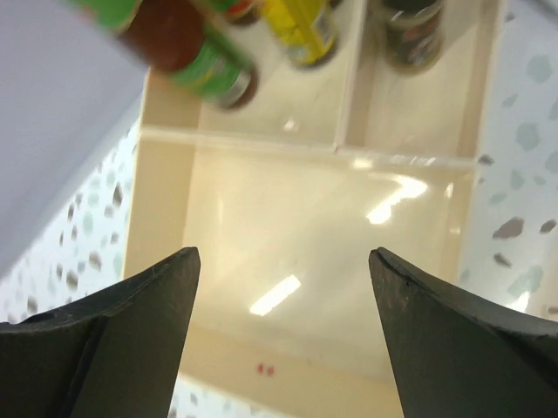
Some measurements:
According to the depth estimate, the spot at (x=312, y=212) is 27.7 centimetres from the camera.
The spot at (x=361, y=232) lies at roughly 26.4 centimetres from the camera.
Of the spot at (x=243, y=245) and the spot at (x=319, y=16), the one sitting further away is the spot at (x=243, y=245).
